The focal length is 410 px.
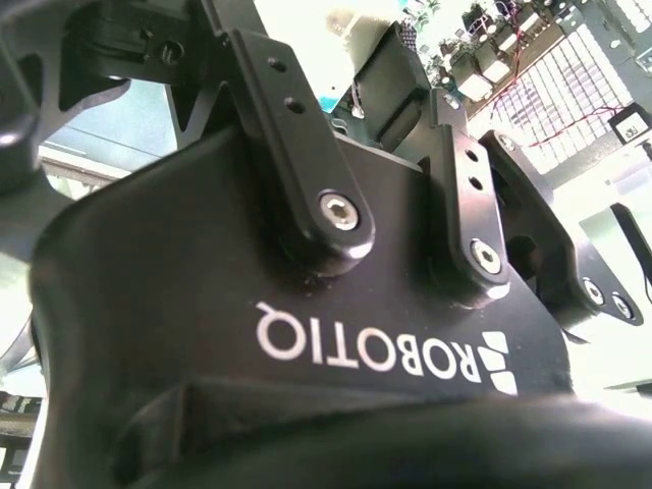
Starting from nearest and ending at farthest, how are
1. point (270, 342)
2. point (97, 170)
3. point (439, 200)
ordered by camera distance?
point (270, 342) < point (439, 200) < point (97, 170)

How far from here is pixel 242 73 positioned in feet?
0.294

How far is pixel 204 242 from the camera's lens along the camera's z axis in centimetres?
6.8

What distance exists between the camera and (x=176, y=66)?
12.3cm

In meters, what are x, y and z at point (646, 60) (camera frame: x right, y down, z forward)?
(0.177, -0.100, 0.219)

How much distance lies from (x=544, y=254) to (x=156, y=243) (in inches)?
4.22

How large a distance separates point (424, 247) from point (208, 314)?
5.1cm

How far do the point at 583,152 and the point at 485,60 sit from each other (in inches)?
4.41

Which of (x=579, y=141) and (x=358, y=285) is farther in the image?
(x=579, y=141)

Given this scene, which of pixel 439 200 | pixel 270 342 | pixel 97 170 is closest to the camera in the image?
pixel 270 342

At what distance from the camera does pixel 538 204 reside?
0.401 feet

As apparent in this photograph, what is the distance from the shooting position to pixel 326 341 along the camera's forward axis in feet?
0.220

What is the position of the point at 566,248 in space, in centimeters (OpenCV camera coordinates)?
(6.9, 0.1, 11.3)

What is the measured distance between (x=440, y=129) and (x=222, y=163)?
67 mm

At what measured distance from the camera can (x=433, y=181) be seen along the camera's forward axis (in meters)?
0.104

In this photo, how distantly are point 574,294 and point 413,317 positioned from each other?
0.177 ft

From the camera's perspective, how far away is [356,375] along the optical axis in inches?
2.58

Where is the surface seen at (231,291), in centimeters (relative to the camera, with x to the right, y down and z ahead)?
(-1.5, 0.8, 6.5)

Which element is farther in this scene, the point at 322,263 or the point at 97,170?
the point at 97,170

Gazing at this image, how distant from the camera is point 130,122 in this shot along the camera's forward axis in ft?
0.795

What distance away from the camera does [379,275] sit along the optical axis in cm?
8.1
